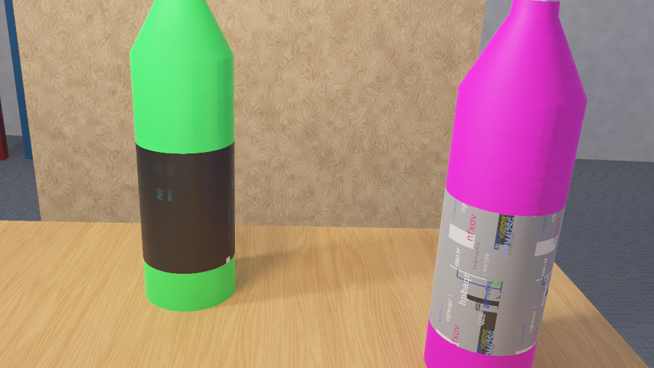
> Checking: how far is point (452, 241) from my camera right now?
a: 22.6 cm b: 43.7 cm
b: 43.7 cm
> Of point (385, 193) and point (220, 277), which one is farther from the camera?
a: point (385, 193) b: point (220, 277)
a: point (385, 193)
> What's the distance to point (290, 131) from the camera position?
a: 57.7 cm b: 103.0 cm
b: 103.0 cm
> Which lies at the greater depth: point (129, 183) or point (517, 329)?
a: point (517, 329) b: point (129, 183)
b: point (129, 183)
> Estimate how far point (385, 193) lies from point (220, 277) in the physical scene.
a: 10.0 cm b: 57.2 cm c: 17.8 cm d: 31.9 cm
b: 57.2 cm
